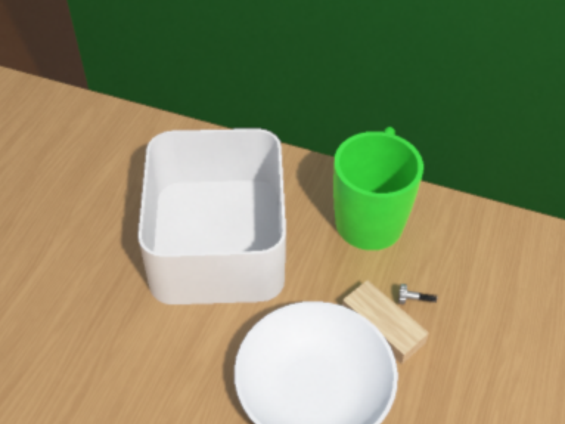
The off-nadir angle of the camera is 39 deg.
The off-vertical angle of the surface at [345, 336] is 47 deg.
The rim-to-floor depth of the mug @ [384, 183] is 8.5 centimeters.
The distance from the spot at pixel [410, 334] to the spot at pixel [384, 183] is 16.8 centimeters.
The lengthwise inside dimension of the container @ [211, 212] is 14.5 centimeters.
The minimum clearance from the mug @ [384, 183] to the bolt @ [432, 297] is 4.8 centimeters.
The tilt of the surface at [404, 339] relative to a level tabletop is 1 deg.
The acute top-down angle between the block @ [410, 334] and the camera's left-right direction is 48 deg.
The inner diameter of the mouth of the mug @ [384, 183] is 7.3 centimeters.
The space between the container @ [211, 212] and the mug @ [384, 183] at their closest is 4.8 centimeters.
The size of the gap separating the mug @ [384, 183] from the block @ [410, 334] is 4.5 centimeters.
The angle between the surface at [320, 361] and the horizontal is 0 deg.
